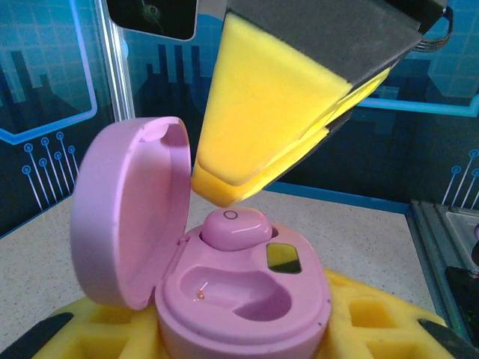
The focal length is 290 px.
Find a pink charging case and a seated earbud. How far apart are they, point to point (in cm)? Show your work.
Pink charging case: at (137, 166), depth ≈ 6.6 cm
Seated earbud: at (235, 228), depth ≈ 8.0 cm
Gap across the image ≈ 2.7 cm
Depth gap = 8.0 − 6.6 = 1.4 cm
Straight-line distance = √(gap across the image² + depth gap²) = √(2.7² + 1.4²) = 3.0 cm
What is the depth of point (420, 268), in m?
0.465
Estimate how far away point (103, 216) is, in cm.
4.5
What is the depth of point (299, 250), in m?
0.078
